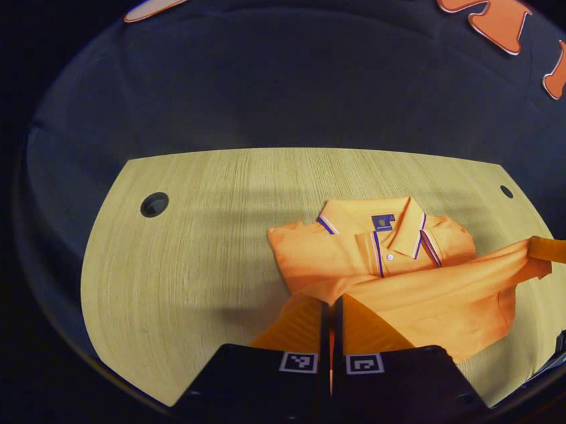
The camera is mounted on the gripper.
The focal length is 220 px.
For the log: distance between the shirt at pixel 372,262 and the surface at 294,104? 0.308 m.
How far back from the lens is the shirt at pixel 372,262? 0.248 m.
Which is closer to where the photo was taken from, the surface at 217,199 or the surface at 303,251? The surface at 303,251.
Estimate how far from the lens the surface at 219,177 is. 0.361 m.
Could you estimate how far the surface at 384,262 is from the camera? 0.248 m.
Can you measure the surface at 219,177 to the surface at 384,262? 0.304 m.
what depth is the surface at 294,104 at 0.318 m.
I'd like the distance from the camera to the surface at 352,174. 0.368 m.
